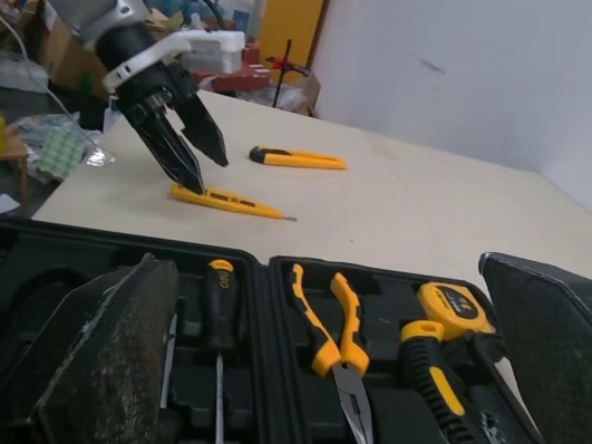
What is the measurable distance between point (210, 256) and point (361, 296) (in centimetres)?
11.6

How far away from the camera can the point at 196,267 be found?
1.059 feet

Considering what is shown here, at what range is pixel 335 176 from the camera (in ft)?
1.96

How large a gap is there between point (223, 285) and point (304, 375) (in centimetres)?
8.0

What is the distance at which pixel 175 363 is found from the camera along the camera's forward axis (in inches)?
9.69

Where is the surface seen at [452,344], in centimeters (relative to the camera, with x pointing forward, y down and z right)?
(30.9, 8.7, 11.1)

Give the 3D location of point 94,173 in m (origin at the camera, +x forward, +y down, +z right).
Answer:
(0.429, -0.047, -0.196)

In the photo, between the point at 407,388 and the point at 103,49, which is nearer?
the point at 407,388

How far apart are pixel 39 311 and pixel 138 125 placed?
172 millimetres

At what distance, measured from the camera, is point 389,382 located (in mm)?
276

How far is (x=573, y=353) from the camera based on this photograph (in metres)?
0.07

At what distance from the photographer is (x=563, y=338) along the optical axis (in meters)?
0.07

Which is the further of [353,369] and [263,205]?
[263,205]

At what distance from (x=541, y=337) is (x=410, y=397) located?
196 millimetres

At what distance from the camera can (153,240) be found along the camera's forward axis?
0.32 meters

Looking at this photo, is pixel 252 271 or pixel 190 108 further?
pixel 190 108

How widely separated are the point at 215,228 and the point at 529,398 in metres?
0.35

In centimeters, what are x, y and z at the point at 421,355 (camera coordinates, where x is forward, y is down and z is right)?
(28.3, 8.7, 8.2)

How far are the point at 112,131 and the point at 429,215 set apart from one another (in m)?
0.41

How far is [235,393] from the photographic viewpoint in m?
0.23

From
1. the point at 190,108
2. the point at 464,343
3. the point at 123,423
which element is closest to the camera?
the point at 123,423

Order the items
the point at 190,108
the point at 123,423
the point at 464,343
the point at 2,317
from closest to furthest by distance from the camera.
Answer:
the point at 123,423 → the point at 2,317 → the point at 464,343 → the point at 190,108

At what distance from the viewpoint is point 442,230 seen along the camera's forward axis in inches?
21.31
